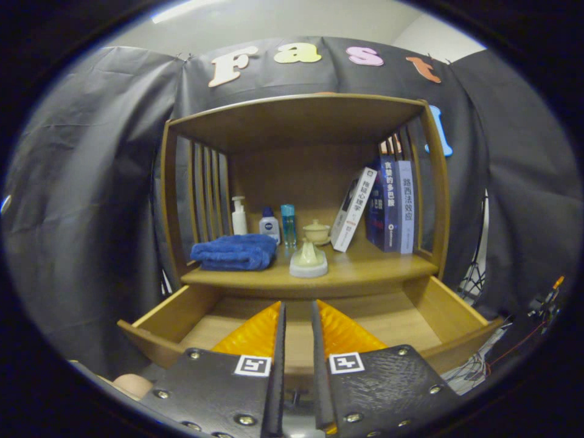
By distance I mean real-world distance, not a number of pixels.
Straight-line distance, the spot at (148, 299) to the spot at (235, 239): 55.2 centimeters.
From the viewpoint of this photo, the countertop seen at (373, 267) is 37.1 centimeters away.
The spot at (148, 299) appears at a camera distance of 58.1 centimeters.
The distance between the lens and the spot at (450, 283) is 70.9 centimeters.
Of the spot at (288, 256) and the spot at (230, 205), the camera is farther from the spot at (230, 205).
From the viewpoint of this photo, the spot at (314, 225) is 57.4 centimeters away.
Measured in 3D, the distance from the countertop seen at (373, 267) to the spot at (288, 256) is 21.9 centimeters.
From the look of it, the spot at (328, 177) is 65.1 centimeters from the camera.
